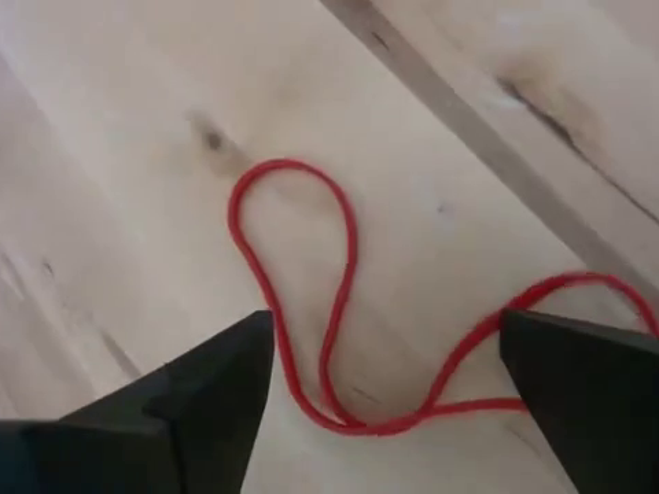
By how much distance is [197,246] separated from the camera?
0.135m

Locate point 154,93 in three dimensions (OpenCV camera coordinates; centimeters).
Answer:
(-5.5, -4.8, 14.2)

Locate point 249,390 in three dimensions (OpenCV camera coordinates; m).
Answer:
(-0.016, 0.028, 0.088)

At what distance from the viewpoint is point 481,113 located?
0.366ft

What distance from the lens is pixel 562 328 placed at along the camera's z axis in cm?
8.3

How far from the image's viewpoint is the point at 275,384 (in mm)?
127

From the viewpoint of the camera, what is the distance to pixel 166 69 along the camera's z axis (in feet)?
0.461

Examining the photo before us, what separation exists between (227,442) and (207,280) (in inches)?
2.50

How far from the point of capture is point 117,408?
0.063 m

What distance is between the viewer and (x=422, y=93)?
0.116m

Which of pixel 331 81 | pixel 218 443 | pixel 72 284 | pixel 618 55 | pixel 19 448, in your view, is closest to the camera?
pixel 19 448

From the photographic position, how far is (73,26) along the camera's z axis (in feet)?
0.500

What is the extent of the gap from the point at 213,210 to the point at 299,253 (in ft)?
0.100

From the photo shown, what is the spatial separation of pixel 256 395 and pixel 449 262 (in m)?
0.057

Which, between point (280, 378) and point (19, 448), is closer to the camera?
point (19, 448)

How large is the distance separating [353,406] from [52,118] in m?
0.137

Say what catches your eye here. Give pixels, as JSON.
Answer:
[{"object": "single red rubber band", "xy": [287, 163]}]

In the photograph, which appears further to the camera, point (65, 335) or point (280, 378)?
point (65, 335)
